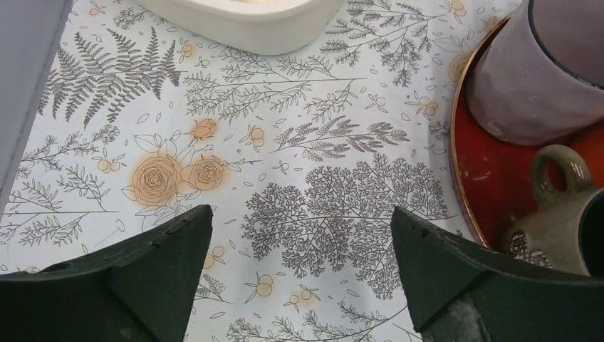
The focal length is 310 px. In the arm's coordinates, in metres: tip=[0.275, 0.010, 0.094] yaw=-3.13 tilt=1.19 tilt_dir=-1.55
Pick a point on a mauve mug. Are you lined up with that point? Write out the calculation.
Mauve mug: pixel (535, 82)
Spot straight below the gripper: (304, 234)
Error right in the image ≈ 0.138 m
Error up in the image ≈ 0.076 m
Image right, in the arm's axes = (cos(yaw), sin(yaw)) = (cos(-3.13), sin(-3.13)) = (-1.000, -0.012)
Image up, in the arm's axes = (-sin(yaw), cos(yaw)) = (0.012, -1.000)
Move = error right * image right + error up * image up = 0.138 * (-1.000, -0.012) + 0.076 * (0.012, -1.000) = (-0.137, -0.078) m
Goal = tip + move = (0.275, 0.010) + (-0.137, -0.078) = (0.138, -0.068) m
Length of the move = sqrt((-0.137)^2 + (-0.078)^2) = 0.158 m
Lined up (within 0.02 m)? 0.158 >= 0.02, so no
